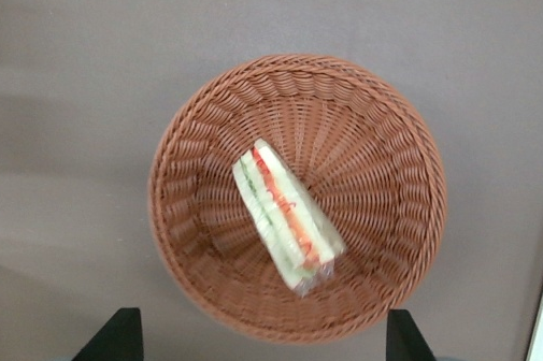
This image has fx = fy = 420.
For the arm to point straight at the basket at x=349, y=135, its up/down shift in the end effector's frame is 5 cm up.
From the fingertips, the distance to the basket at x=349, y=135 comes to 30 cm.
